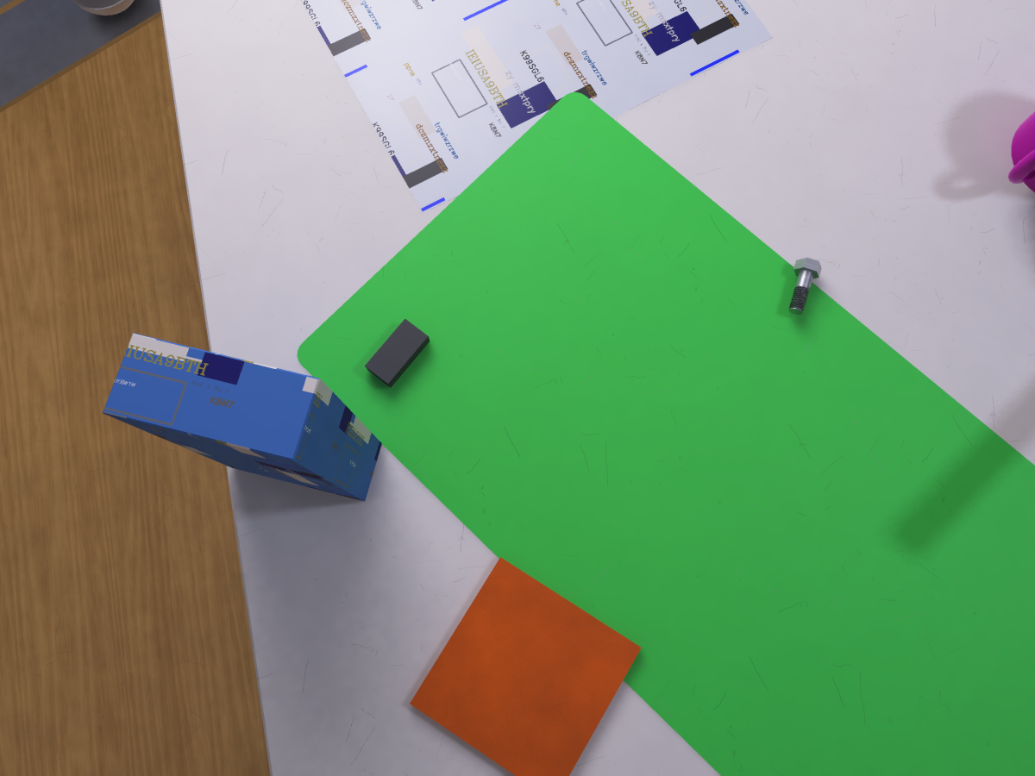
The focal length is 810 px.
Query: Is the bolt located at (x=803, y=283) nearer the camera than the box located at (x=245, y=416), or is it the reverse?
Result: box
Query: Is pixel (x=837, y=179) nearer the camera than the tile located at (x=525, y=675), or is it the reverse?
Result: tile located at (x=525, y=675)
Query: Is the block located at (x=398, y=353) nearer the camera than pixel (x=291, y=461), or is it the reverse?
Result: pixel (x=291, y=461)
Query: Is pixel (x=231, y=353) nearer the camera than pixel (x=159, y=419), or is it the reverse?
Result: pixel (x=159, y=419)
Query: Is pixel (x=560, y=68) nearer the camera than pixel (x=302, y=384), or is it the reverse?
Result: pixel (x=302, y=384)
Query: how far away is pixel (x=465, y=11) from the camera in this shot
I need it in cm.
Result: 61.8
